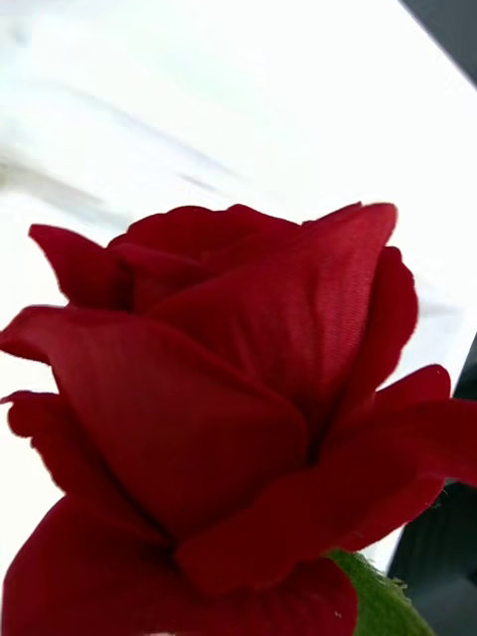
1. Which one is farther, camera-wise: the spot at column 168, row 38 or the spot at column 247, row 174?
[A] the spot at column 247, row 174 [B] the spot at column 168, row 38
[A] the spot at column 247, row 174
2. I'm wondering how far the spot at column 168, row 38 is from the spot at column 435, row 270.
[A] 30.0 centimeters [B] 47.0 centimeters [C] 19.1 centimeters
[A] 30.0 centimeters
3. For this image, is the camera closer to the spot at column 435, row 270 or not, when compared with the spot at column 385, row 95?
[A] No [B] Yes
[A] No
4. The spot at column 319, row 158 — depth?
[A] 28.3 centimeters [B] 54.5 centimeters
[A] 28.3 centimeters
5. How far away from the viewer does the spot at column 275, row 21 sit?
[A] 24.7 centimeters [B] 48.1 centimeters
[A] 24.7 centimeters
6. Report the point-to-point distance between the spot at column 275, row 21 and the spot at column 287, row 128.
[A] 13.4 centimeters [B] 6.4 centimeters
[B] 6.4 centimeters
